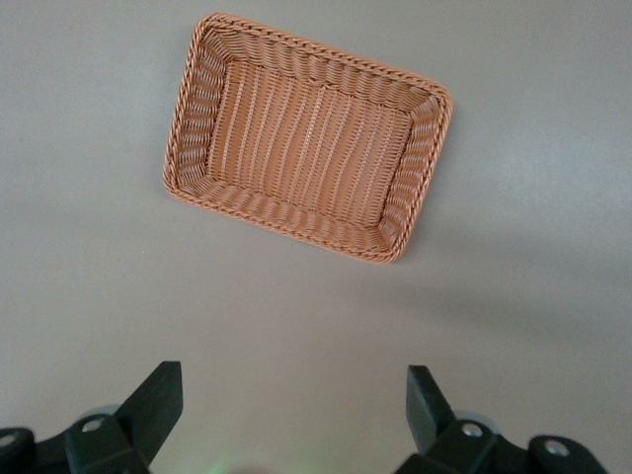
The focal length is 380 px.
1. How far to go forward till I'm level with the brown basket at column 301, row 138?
Around 404 mm
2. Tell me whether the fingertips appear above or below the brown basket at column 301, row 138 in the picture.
Below
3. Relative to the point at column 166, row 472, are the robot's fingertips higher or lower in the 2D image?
Higher
